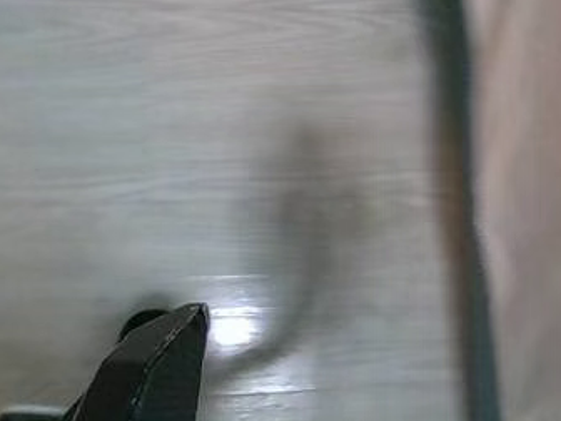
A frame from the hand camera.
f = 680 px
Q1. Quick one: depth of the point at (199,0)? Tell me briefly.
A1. The point at (199,0) is at a depth of 25.7 inches.

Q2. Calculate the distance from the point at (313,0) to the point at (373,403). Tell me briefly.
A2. The point at (313,0) and the point at (373,403) sit about 15.2 inches from each other.

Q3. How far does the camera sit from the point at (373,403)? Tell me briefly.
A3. The estimated depth of the point at (373,403) from the camera is 24.7 inches.

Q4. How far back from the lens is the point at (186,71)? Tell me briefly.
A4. The distance between the lens and the point at (186,71) is 25.5 inches.

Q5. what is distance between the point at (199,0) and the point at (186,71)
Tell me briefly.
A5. The estimated distance from the point at (186,71) to the point at (199,0) is 2.6 inches.

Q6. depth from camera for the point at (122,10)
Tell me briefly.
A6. In camera coordinates, the point at (122,10) has a depth of 25.7 inches.

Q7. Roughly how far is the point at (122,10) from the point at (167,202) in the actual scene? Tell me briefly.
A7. Between the point at (122,10) and the point at (167,202), the distance is 7.2 inches.

